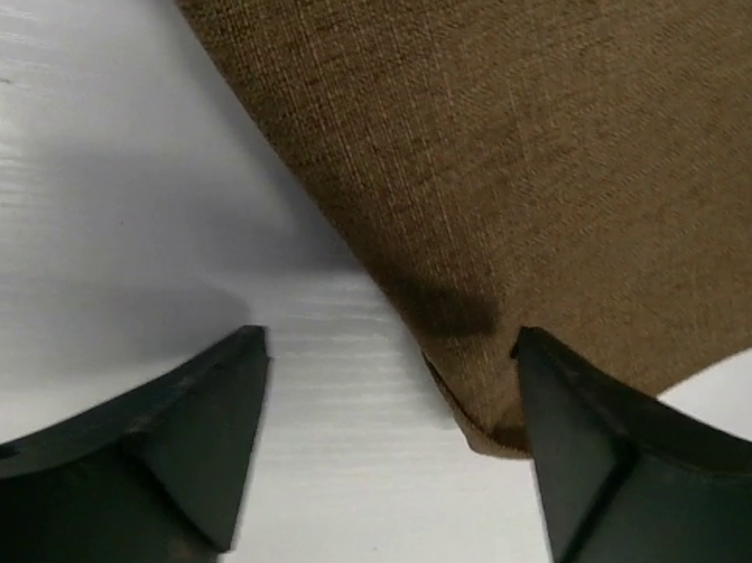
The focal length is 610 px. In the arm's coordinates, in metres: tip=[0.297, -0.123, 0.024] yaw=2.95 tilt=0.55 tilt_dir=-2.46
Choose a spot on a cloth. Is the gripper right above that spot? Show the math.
Cloth: at (603, 118)
Spot straight below the gripper: (374, 312)
Offset right in the image ≈ 0.059 m
Offset up in the image ≈ 0.047 m
Image right, in the arm's axes = (cos(yaw), sin(yaw)) = (cos(2.95), sin(2.95)) = (-0.982, 0.190)
Image up, in the arm's axes = (-sin(yaw), cos(yaw)) = (-0.190, -0.982)
Move = offset right × image right + offset up × image up = 0.059 × (-0.982, 0.190) + 0.047 × (-0.190, -0.982) = (-0.067, -0.035) m
New position = tip + move = (0.297, -0.123) + (-0.067, -0.035) = (0.230, -0.158) m
Distance to move = √((-0.067)² + (-0.035)²) = 0.076 m
Lined up (within 0.02 m)? 0.076 ≥ 0.02, so no
